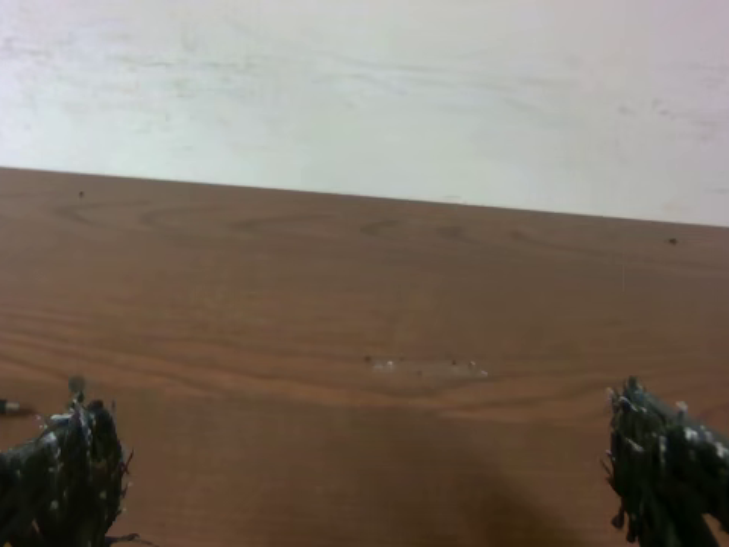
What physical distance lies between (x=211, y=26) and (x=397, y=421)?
44.9cm

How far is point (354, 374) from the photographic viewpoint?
342mm

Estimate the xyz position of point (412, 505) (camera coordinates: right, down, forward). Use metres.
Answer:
(0.025, 0.123, 0.262)

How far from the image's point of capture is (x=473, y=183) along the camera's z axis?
60.4 cm

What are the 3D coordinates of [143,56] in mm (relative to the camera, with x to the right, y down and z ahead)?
(-243, -238, 532)

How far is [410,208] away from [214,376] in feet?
1.065

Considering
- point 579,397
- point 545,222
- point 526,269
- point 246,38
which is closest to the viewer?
point 579,397

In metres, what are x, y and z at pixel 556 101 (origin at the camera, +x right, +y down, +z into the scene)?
(0.215, -0.193, 0.552)

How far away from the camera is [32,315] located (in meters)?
0.375

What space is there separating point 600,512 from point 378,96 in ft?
1.470

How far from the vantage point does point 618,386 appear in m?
0.347

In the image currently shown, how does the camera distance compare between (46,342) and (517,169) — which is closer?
(46,342)

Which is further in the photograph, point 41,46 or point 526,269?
point 41,46

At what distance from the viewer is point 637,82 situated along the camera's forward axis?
54.2 centimetres

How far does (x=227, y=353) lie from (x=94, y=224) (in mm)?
260

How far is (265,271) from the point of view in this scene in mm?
448

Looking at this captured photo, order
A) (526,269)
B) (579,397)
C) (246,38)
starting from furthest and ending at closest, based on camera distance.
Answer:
(246,38) > (526,269) > (579,397)

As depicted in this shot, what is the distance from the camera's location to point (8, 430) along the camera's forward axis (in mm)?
285

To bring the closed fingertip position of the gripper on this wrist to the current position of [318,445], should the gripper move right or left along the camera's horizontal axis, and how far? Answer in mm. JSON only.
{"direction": "left", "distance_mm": 25}

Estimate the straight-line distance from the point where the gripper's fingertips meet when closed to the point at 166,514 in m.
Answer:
0.204

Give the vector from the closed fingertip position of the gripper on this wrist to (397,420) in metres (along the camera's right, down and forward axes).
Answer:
(0.022, 0.058, 0.215)

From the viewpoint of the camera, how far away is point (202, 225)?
1.685ft

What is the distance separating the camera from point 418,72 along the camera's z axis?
0.538 metres

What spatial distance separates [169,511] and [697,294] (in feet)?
1.528

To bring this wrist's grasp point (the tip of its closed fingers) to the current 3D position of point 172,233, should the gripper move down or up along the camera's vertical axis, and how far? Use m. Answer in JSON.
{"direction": "up", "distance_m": 0.075}

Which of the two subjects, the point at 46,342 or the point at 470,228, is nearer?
the point at 46,342

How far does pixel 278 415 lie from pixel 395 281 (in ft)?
0.589
